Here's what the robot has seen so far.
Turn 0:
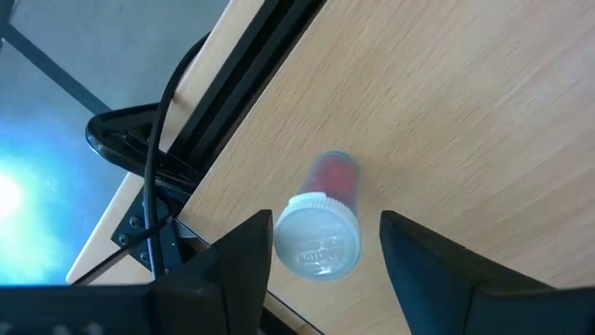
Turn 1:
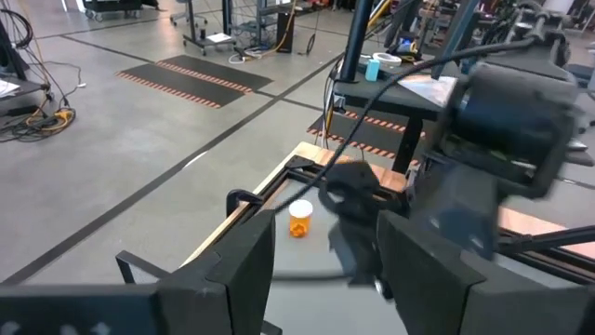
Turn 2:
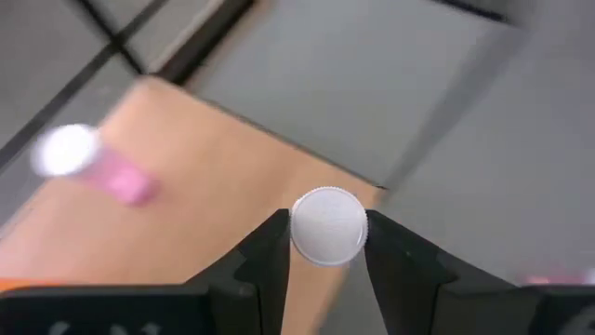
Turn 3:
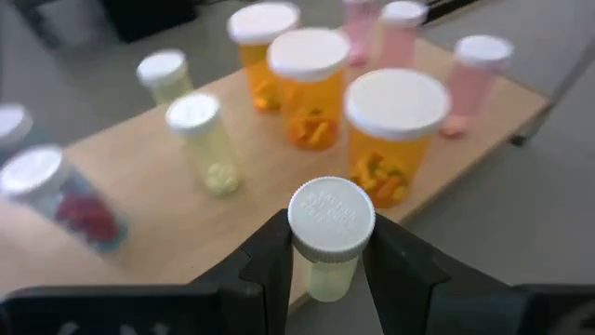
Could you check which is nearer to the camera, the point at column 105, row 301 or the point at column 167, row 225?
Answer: the point at column 105, row 301
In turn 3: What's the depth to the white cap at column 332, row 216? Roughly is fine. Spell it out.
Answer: ten centimetres
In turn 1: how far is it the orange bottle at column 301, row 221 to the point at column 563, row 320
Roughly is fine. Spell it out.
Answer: fifty-five centimetres
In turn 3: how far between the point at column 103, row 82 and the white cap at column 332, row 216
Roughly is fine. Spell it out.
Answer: two hundred thirty-two centimetres
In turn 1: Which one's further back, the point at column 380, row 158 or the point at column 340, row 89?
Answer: the point at column 380, row 158
